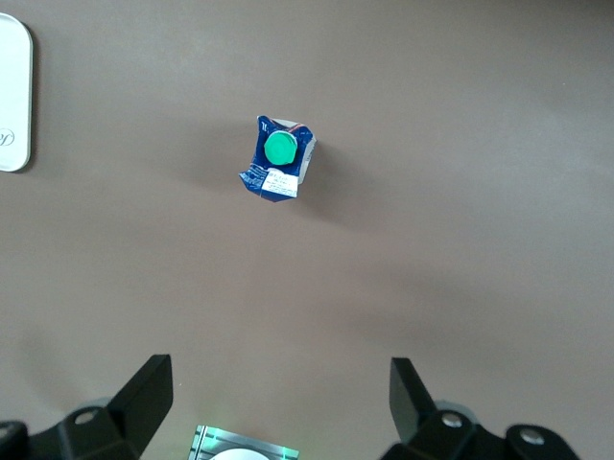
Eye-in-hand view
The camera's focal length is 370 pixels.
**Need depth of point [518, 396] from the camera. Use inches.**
Roughly 26 inches

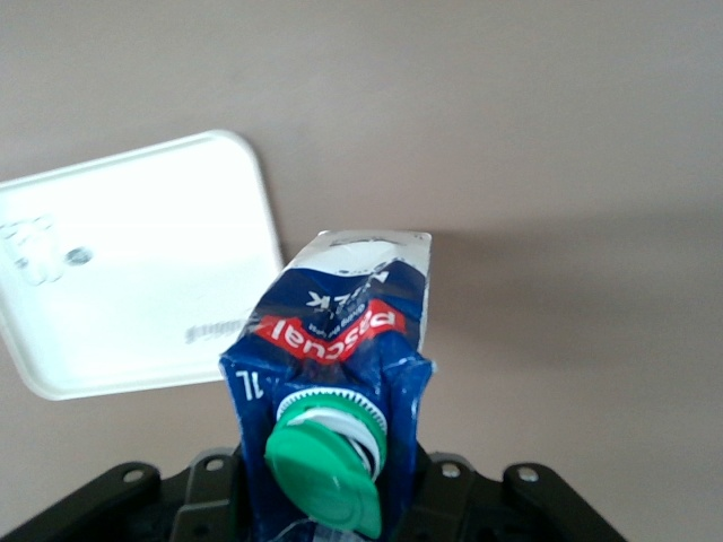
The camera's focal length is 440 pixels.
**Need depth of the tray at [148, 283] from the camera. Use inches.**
Roughly 16 inches

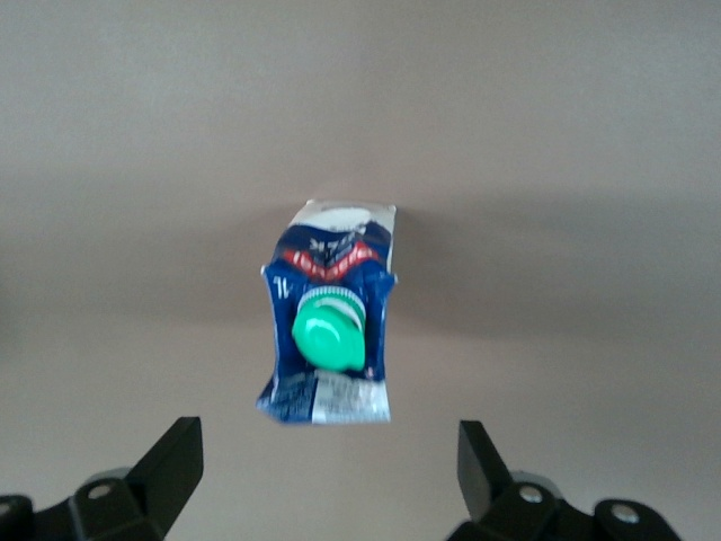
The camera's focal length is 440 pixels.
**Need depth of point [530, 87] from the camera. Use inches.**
Roughly 13 inches

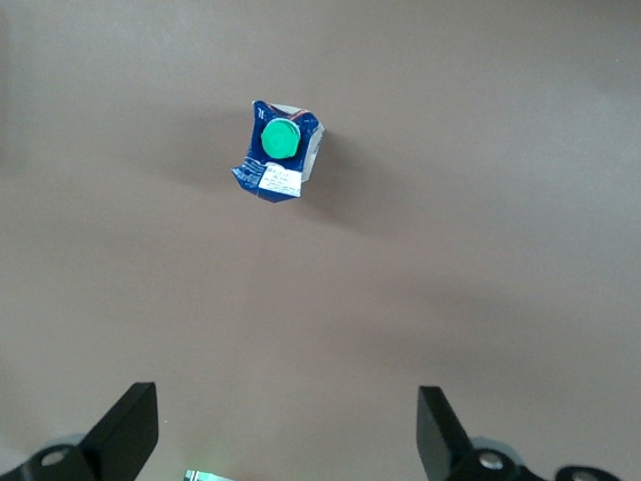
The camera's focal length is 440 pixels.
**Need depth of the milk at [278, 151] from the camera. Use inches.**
Roughly 15 inches

